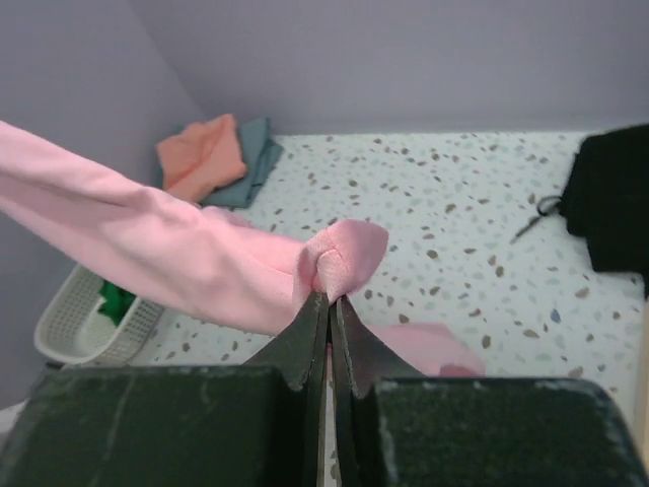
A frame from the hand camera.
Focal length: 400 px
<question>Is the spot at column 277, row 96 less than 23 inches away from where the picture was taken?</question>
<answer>no</answer>
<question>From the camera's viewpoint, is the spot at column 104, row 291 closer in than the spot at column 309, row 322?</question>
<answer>no</answer>
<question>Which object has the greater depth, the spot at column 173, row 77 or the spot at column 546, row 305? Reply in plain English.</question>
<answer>The spot at column 173, row 77, by depth.</answer>
